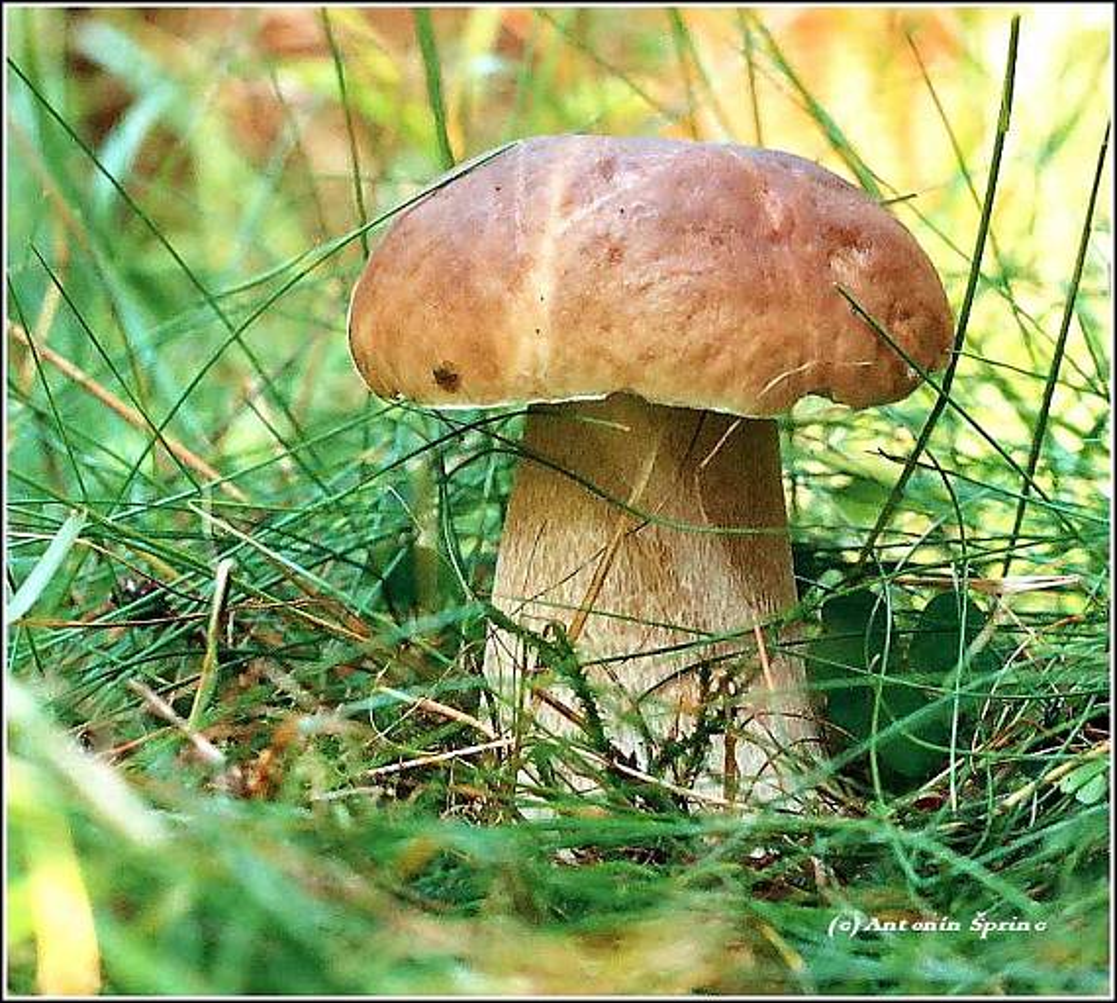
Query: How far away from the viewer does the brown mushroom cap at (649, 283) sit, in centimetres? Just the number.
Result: 36.3
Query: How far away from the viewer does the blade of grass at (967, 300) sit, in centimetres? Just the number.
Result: 37.8
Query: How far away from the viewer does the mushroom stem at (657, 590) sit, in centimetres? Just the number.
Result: 40.9
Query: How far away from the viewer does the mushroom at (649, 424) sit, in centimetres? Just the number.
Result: 40.2
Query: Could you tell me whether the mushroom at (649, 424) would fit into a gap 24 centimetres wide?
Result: yes
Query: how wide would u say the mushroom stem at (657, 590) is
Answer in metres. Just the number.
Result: 0.064
